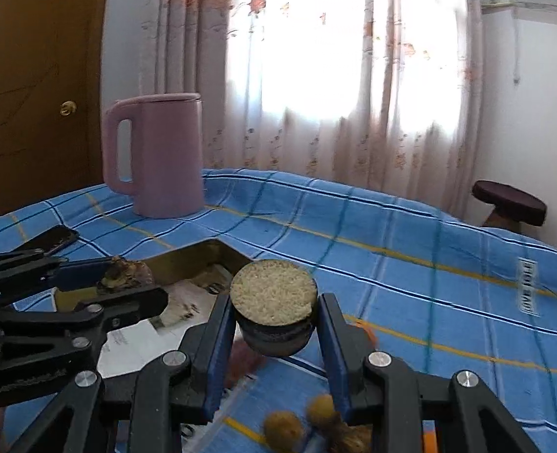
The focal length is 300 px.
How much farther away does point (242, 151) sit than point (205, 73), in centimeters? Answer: 18.4 cm.
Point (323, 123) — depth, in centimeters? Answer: 133.7 cm.
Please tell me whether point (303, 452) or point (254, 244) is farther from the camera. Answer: Point (254, 244).
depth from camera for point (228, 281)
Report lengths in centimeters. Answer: 33.5 cm.
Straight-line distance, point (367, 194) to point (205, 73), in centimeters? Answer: 84.7 cm.
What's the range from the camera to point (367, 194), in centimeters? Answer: 47.9 cm.
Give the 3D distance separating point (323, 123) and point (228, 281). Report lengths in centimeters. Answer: 117.0 cm.
